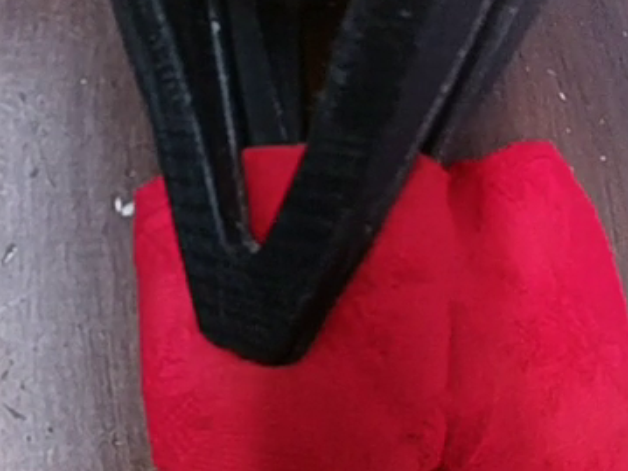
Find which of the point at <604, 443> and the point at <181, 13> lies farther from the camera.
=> the point at <604, 443>
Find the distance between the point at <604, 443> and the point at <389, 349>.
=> 2.5 inches
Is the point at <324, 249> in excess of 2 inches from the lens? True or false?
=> true
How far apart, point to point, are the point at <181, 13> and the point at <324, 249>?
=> 1.5 inches
